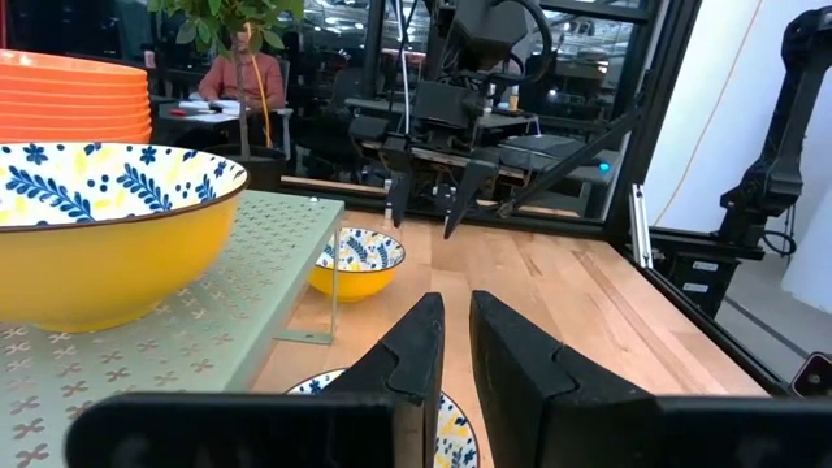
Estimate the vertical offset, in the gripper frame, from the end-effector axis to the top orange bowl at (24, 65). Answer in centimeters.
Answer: 6.6 cm up
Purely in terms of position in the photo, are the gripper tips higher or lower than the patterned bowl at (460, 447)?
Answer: Higher
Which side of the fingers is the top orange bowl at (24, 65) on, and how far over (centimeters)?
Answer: 23.0 cm to the left
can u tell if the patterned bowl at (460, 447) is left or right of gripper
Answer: Right
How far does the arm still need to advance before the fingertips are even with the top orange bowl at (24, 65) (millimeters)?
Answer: 152 mm
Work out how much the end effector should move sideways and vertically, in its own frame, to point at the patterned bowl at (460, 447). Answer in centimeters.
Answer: 1.4 cm to the right / 14.3 cm down
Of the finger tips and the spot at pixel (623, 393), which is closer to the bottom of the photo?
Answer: The spot at pixel (623, 393)
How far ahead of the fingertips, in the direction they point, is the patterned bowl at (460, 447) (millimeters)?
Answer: 91 mm
